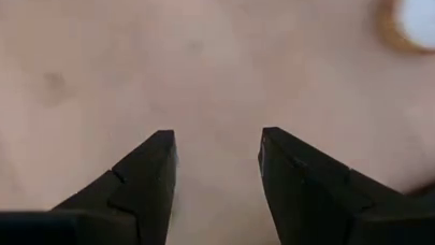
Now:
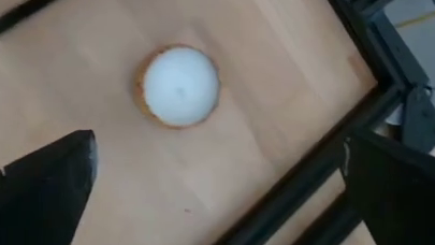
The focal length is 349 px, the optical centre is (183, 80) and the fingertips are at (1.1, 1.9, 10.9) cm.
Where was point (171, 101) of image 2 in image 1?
[426, 22]
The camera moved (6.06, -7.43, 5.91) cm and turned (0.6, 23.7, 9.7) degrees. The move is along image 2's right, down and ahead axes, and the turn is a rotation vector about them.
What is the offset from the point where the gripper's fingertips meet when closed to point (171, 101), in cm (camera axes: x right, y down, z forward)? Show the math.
In image 1: (426, 22)
Lens distortion: small
With the camera's turn undone = (426, 22) rotated by (-0.6, -23.7, -9.7) degrees = (242, 12)
Shift in y = 12 − 101 = -89 px
Pixels from centre = 12 − 80 = -68 px
Depth = (focal length × move down − pixels from centre × move ahead) / shift = (349 × (-7.43) − (-68) × 5.91) / (-89) = (-2593.07 − (-401.88)) / (-89) = -2191.19 / (-89) = 24.6 cm
Right of the camera = (x − centre x) × depth / focal length = (171 − 183) × 24.6 / 349 = -0.8 cm
Down from the camera = (y − centre y) × depth / focal length = (101 − 80) × 24.6 / 349 = 1.5 cm
From the fingertips = (right, down, depth) − fingertips = (-0.8, 1.5, 24.6) − (1.1, 1.9, 10.9) = (-1.9, -0.4, 13.7) cm
Between the fingers? no
